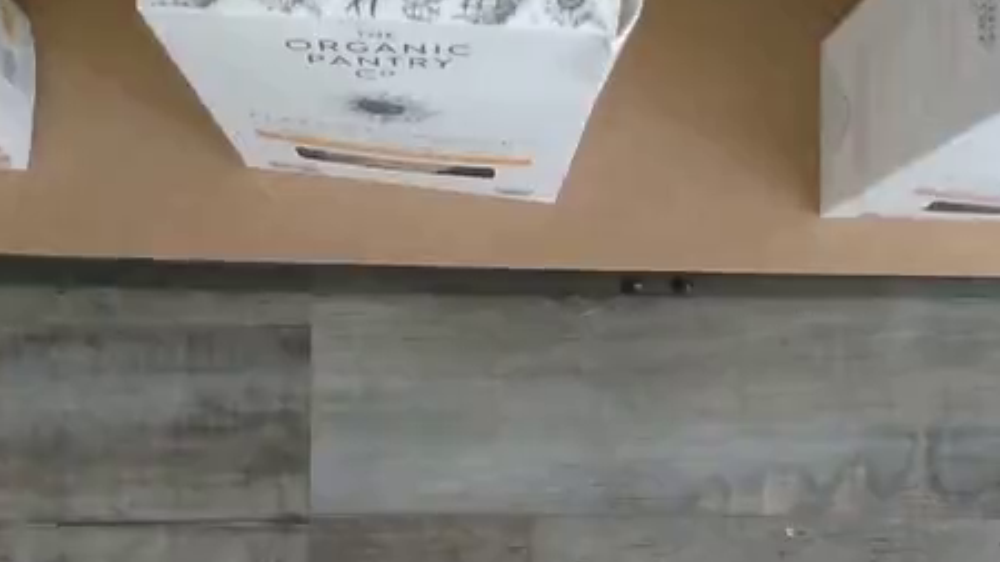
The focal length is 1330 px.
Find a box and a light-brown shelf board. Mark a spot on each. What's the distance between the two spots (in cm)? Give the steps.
Box: at (394, 52), depth ≈ 35.1 cm
Light-brown shelf board: at (694, 169), depth ≈ 50.5 cm
Gap across the image ≈ 11.4 cm
Depth gap = 50.5 - 35.1 = 15.4 cm
Distance = √(gap across the image² + depth gap²) = √(11.4² + 15.4²) = 19.2 cm
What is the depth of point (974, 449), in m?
0.57
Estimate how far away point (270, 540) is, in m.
0.58
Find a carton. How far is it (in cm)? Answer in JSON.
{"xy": [952, 69], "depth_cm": 36.8}
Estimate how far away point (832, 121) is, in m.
0.49
